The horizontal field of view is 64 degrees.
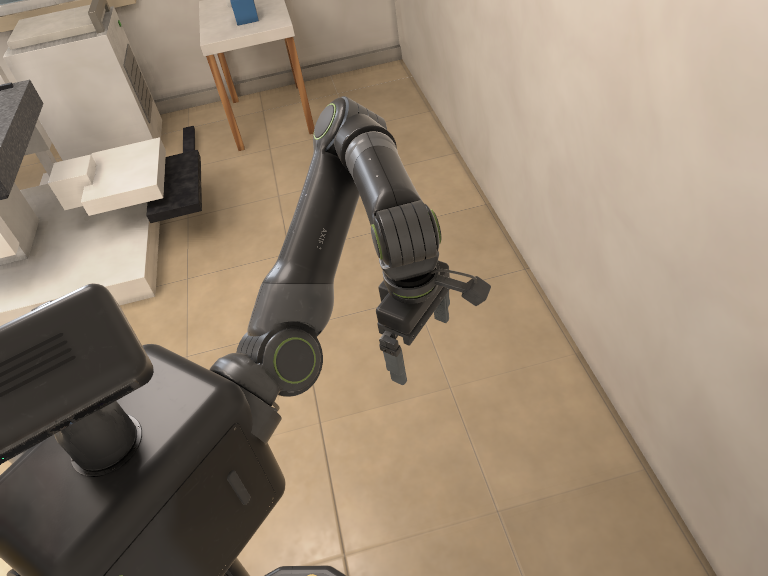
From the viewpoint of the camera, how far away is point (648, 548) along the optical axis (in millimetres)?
1819

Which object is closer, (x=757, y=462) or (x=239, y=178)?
(x=757, y=462)

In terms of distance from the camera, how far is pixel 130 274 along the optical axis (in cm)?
282.7

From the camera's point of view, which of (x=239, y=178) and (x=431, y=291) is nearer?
(x=431, y=291)

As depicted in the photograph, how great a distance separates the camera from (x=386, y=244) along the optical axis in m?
0.69

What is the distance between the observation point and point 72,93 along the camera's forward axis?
3466 mm

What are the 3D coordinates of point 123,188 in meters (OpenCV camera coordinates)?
(-1.203, -0.459, 2.848)

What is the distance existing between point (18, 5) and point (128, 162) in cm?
147.0

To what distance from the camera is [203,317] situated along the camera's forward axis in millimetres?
2752

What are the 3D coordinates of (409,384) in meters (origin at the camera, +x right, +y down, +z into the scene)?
(0.097, 0.367, 2.349)

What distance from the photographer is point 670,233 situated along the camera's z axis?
5.035ft

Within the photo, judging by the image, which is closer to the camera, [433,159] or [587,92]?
[587,92]

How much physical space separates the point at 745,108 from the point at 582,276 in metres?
1.02

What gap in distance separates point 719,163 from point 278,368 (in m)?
1.03

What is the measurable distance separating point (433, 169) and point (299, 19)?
5.085ft

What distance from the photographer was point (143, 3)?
3.76 m

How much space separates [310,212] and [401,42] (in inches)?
145.29

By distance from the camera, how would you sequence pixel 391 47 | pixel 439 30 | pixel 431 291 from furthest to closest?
pixel 391 47 → pixel 439 30 → pixel 431 291

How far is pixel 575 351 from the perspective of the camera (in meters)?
2.36

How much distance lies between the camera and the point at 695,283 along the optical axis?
1.48 m

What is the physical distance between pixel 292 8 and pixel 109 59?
3.998 ft

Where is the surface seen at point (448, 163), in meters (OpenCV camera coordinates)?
(0.351, -0.677, 3.354)

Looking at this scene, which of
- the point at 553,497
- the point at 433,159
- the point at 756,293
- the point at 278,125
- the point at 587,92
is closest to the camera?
the point at 756,293
